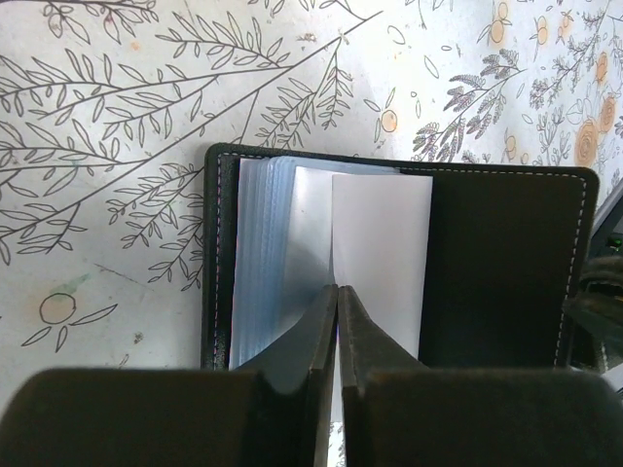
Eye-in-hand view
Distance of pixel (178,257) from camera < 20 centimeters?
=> Yes
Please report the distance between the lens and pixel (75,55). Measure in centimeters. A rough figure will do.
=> Its depth is about 11 centimeters.
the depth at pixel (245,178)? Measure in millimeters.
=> Roughly 130 millimeters from the viewpoint.
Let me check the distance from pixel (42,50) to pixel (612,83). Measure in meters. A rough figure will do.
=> About 0.36 meters.
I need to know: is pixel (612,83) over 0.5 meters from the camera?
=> No
